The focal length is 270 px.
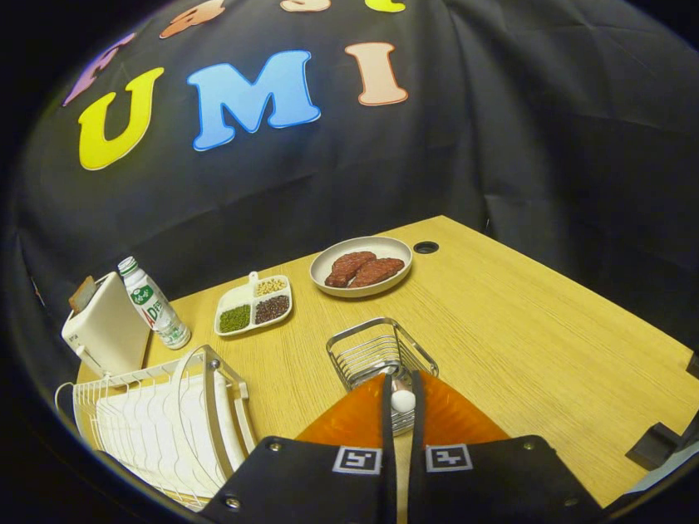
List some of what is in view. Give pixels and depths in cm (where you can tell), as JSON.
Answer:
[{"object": "white plate", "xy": [220, 412]}, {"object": "dish rack", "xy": [115, 391]}, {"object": "spoon", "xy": [404, 402]}, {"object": "wire basket", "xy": [365, 330]}, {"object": "table", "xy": [531, 350], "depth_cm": 25.4}]

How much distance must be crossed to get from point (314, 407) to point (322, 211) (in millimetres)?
624

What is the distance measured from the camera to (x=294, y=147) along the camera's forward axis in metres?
0.69

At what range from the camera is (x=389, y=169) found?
795 millimetres

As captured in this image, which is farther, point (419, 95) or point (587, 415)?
point (419, 95)

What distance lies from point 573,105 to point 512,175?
14.31 inches

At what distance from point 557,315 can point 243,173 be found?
0.77 metres

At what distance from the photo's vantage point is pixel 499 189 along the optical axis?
0.80 m

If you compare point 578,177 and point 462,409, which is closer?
point 462,409

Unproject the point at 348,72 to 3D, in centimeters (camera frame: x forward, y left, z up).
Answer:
(65.2, 4.5, 67.4)

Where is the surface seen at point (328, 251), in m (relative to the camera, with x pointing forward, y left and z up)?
(0.573, 0.045, 0.026)

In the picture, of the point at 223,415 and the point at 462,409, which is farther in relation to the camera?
the point at 223,415

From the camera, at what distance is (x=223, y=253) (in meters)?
0.71

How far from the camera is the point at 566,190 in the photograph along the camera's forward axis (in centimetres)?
58.6

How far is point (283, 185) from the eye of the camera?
0.72 meters

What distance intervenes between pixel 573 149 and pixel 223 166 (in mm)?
978

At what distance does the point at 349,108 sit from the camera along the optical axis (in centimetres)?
69.9

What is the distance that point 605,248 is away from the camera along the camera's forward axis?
518 mm
